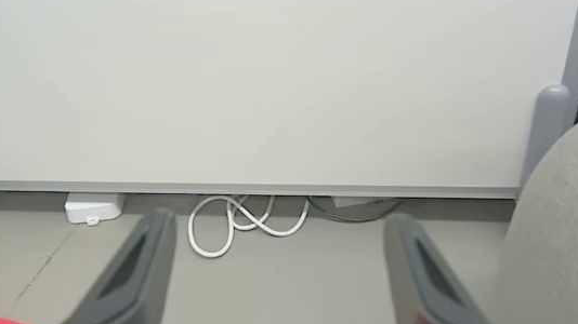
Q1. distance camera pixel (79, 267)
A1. About 32.0in.

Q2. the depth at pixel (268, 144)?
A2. About 31.1in.

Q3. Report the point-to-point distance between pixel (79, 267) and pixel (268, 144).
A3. About 14.0in.

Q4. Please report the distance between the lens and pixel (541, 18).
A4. About 25.5in.

